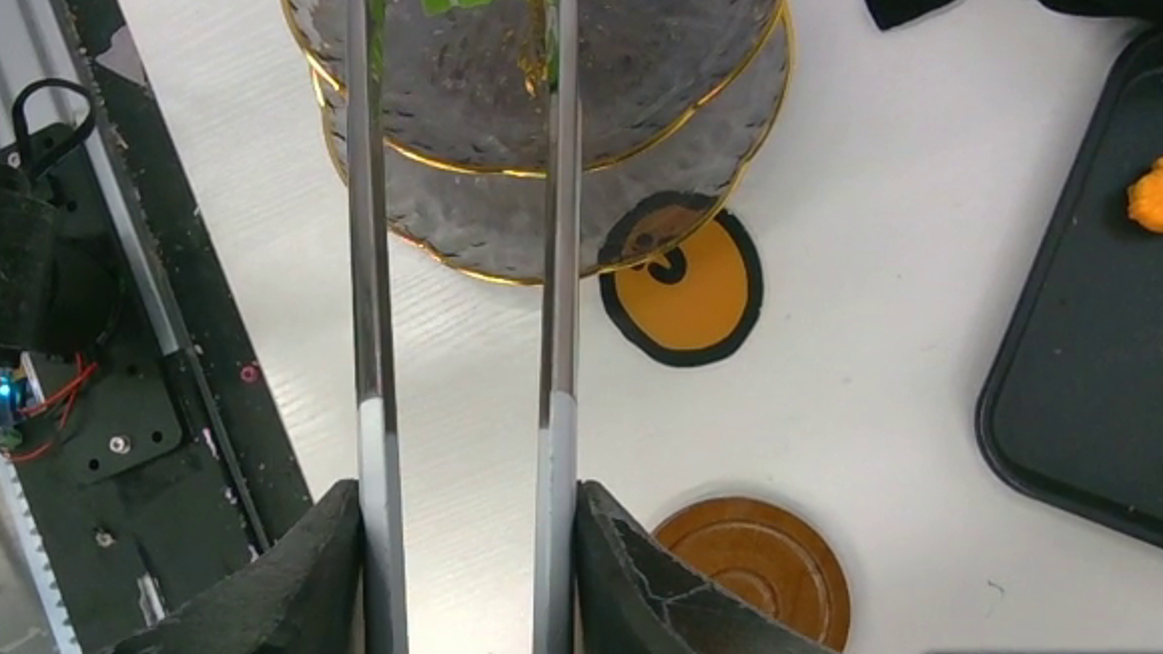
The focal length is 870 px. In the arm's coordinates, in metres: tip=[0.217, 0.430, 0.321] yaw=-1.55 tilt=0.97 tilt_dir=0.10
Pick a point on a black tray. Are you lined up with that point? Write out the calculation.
Black tray: at (1159, 386)
Going straight down, the gripper lands at: (544, 474)
Error right in the image: about 0.299 m
Error up in the image: about 0.042 m
Image right, in the arm's axes = (cos(yaw), sin(yaw)) = (cos(-1.55), sin(-1.55)) = (0.021, -1.000)
Image up, in the arm's axes = (-sin(yaw), cos(yaw)) = (1.000, 0.021)
Move = error right * image right + error up * image up = 0.299 * (0.021, -1.000) + 0.042 * (1.000, 0.021) = (0.048, -0.298) m
Goal = tip + move = (0.217, 0.430) + (0.048, -0.298) = (0.265, 0.132) m
Length of the move = sqrt(0.048^2 + (-0.298)^2) = 0.302 m
Lined up (within 0.02 m)? 0.302 >= 0.02, so no
